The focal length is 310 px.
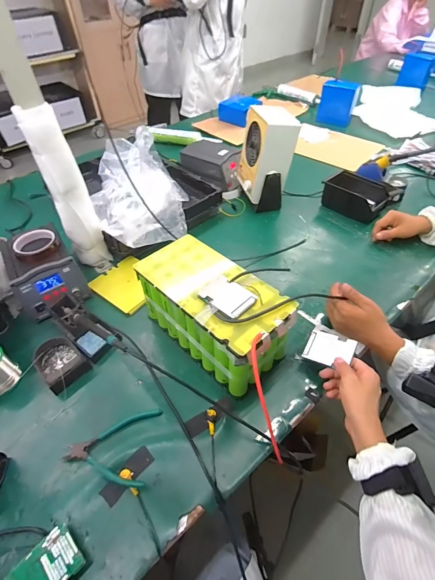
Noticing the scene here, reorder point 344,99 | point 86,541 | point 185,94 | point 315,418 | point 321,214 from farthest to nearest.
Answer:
point 185,94
point 344,99
point 315,418
point 321,214
point 86,541

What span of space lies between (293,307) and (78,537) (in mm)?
444

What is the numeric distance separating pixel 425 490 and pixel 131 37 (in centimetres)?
233.8

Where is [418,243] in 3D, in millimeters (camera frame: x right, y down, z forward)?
(525, -123, 820)

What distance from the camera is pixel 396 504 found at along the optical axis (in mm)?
367

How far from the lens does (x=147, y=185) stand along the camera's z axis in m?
0.737

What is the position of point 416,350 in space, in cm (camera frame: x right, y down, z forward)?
(35.3, 10.7, 55.5)

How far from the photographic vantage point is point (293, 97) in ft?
5.117

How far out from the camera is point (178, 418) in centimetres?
52.2

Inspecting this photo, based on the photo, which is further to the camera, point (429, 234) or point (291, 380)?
point (429, 234)

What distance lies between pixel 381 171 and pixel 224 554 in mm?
1078

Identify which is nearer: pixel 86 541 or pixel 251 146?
pixel 86 541

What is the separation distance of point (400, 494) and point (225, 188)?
870 millimetres

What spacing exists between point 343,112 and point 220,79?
0.614 meters

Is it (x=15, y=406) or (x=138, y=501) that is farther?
(x=15, y=406)

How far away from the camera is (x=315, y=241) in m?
0.832

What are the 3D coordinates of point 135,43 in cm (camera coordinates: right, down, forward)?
(-47.0, -142.1, 180.3)

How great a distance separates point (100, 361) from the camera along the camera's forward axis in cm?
60.4

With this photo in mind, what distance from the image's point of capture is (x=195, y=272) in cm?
57.9

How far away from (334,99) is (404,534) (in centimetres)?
144.0

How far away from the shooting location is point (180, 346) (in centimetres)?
61.4

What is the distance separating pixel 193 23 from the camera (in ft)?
4.602

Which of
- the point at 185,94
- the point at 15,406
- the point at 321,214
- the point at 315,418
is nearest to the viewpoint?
the point at 15,406
